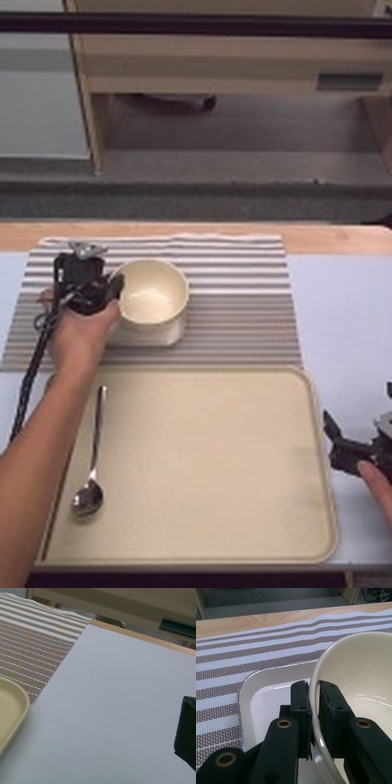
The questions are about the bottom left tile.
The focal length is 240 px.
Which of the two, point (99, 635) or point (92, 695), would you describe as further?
point (99, 635)

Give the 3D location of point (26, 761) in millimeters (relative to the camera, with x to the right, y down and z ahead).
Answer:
(-49, 53, 160)

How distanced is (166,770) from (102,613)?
133.7 centimetres

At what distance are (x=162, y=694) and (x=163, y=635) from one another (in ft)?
4.258

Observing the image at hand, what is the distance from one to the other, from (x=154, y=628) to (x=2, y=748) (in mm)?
1392

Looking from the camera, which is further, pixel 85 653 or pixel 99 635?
pixel 99 635

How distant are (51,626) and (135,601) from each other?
3.634 ft

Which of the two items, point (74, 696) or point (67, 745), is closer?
point (67, 745)

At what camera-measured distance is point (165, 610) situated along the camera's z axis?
1.376 m

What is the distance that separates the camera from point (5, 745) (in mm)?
148

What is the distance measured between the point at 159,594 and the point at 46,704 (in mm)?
1274

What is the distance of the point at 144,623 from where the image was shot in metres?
1.435

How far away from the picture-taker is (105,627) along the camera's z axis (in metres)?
0.472

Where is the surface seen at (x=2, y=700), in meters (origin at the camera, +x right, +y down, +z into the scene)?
(-0.082, 0.013, 0.196)

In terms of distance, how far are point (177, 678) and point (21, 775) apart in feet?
0.804

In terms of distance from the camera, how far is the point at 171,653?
15.66 inches

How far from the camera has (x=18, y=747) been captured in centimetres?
16.7

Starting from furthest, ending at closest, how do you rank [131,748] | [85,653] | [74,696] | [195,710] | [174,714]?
[85,653] → [174,714] → [74,696] → [131,748] → [195,710]

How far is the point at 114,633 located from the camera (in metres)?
0.405

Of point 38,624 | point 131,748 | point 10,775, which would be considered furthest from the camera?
point 38,624

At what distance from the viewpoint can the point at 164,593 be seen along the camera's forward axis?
1327mm

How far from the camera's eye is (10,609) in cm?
37.6

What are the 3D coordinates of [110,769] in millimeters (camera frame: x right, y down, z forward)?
(9, 61, 179)
